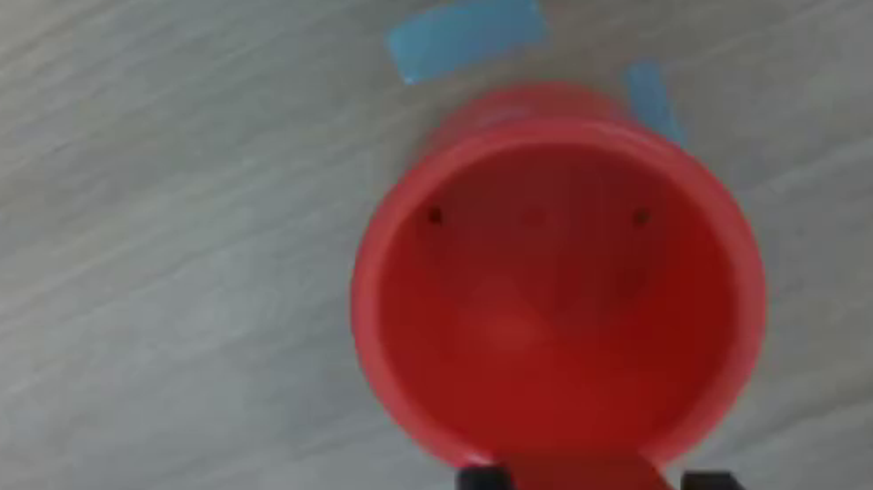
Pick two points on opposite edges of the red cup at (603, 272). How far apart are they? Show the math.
Physical size ≈ 9.3 cm
Endpoints: (353, 275), (762, 271)
Size in pixels = sqrt((762 - 353)^2 + (275 - 271)^2) = 409 px
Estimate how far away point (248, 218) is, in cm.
32.9
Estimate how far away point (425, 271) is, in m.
0.313
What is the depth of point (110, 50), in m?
0.317
